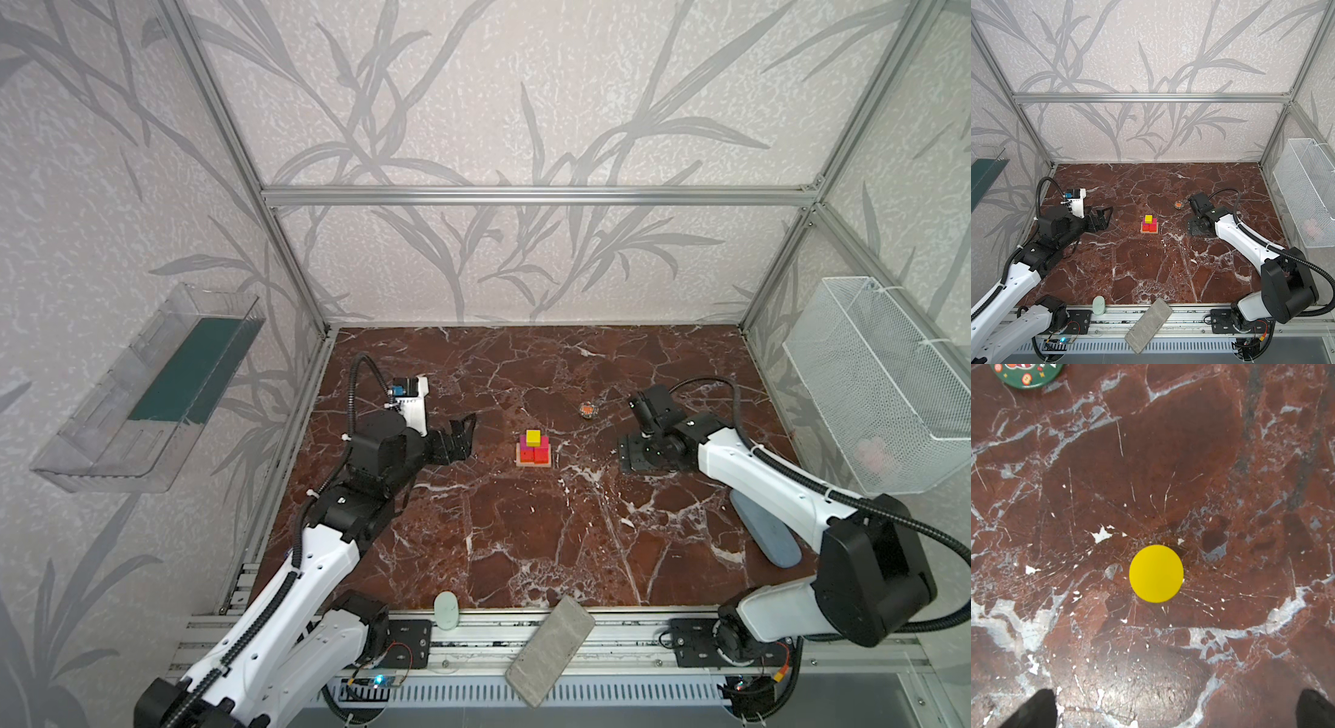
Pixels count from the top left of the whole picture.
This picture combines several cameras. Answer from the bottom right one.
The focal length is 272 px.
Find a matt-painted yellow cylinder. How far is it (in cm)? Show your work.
Position in the image: (1155, 574)
Endpoints: (1143, 599), (1169, 548)
Span in the image = √((1169 - 1143)² + (599 - 548)²) = 57 px
Real span ≈ 3.0 cm
Distance = focal length × real span / span in the image = 272 × 3.0 / 57 = 14.3 cm
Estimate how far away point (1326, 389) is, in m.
0.18
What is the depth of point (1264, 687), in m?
0.19
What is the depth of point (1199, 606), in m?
0.18
